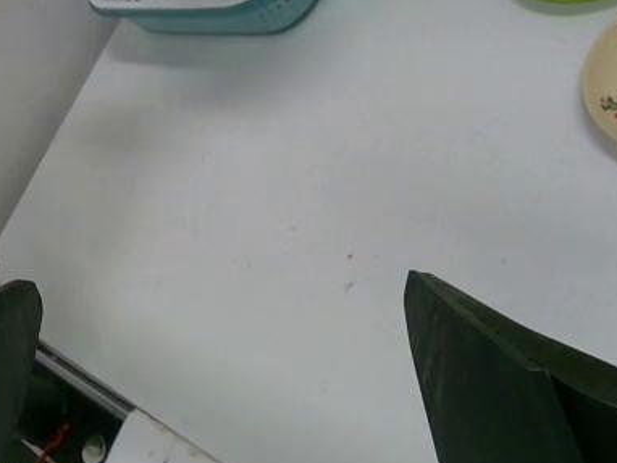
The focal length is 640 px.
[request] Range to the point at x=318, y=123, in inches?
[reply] ~25.1 inches.
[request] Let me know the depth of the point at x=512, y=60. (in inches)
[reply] ~22.0 inches.
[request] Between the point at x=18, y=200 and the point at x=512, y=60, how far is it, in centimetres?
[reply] ~67.9 centimetres.
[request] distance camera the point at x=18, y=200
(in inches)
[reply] ~34.6 inches.
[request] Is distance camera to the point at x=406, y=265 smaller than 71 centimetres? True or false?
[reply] True.
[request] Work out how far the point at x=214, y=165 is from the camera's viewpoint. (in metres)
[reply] ~0.684 metres.
